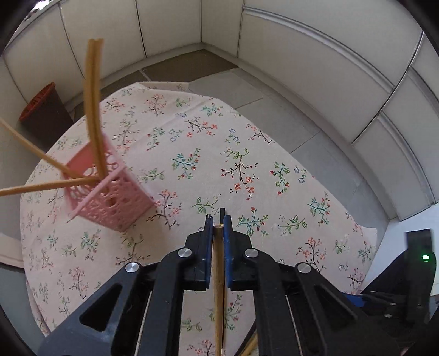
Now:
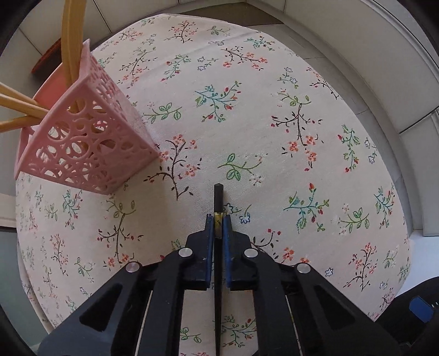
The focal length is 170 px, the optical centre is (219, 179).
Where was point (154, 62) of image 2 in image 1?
[138, 134]
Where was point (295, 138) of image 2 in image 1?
[238, 181]
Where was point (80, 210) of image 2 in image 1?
[98, 246]
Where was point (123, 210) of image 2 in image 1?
[134, 241]
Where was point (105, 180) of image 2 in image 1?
[122, 221]
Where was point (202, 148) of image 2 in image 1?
[180, 196]
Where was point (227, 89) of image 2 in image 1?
[191, 155]
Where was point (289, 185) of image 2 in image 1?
[237, 210]
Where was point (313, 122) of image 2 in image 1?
[251, 166]
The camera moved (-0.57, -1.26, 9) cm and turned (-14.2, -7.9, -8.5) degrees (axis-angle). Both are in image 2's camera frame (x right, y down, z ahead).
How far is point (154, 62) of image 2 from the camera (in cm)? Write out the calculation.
In image 1: (138, 134)
Lens distortion: too large to triangulate
Depth ≈ 17.2 cm
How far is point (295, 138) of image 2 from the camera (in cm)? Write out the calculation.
In image 1: (238, 181)
Lens distortion: too large to triangulate
Depth ≈ 14.0 cm
